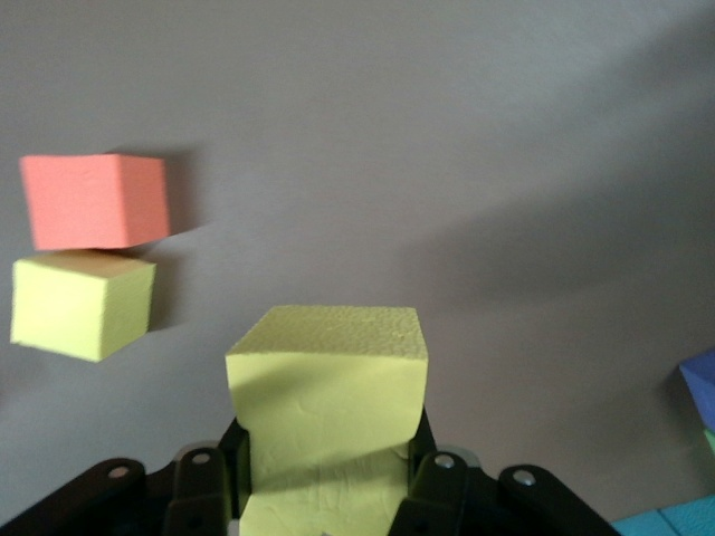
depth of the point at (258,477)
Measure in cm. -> 13.0 centimeters
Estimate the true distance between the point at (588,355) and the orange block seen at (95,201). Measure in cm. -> 36.7 centimeters
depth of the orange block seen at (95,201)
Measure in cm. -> 27.2 centimeters
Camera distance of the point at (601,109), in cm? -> 29.8 centimeters
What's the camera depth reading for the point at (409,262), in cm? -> 32.9 centimeters
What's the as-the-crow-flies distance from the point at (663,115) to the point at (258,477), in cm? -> 33.8 centimeters
